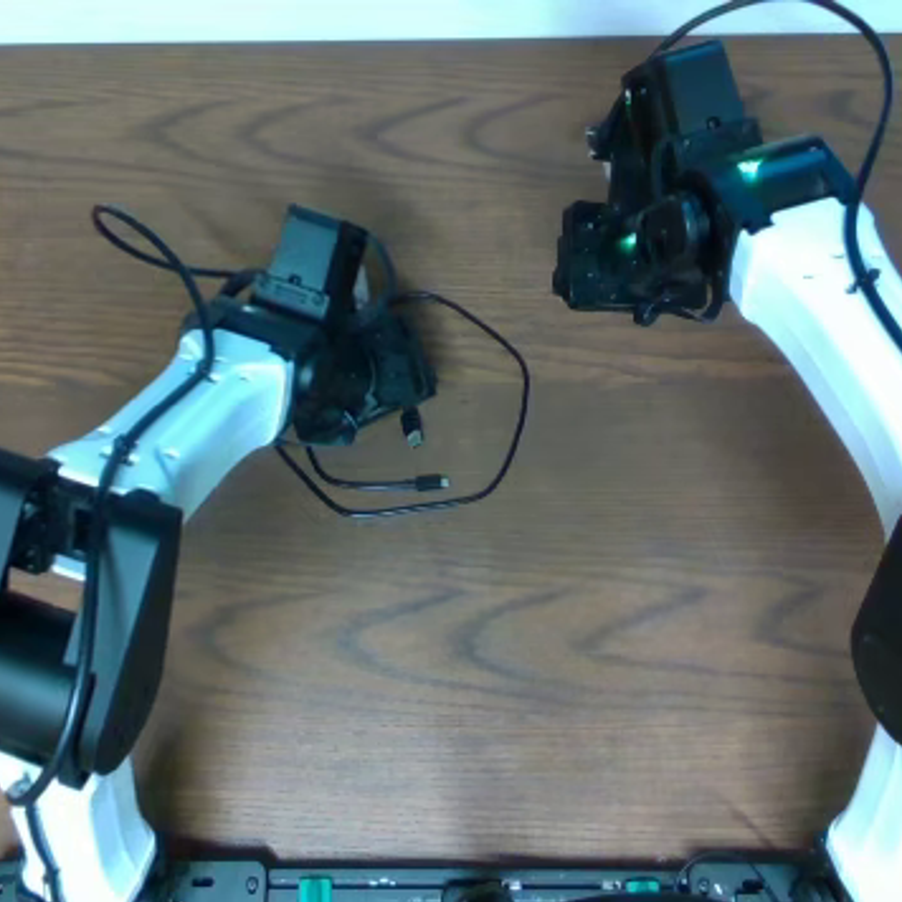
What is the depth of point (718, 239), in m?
0.59
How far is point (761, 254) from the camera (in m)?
0.56
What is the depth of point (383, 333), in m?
0.83
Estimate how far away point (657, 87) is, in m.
0.66
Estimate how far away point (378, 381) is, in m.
0.83
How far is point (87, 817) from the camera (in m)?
0.58
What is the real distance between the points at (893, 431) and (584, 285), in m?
0.29
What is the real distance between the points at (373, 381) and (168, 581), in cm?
34.5
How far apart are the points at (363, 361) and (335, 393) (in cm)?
3.9
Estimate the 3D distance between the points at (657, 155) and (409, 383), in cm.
23.7
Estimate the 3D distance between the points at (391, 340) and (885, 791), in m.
0.43
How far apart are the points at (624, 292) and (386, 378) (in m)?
0.18
